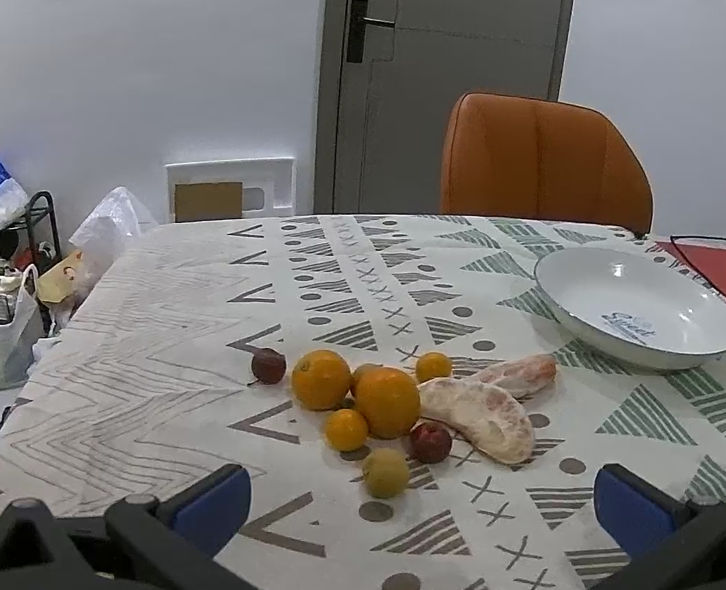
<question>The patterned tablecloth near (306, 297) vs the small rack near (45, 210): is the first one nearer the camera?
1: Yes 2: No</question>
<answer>1</answer>
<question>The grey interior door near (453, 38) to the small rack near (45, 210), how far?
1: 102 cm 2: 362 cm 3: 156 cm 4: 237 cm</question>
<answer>3</answer>
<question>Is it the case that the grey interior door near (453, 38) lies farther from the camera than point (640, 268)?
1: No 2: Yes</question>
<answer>2</answer>
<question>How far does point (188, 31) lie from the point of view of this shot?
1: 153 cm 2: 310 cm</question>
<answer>1</answer>
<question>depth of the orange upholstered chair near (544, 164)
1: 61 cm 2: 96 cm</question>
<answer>2</answer>
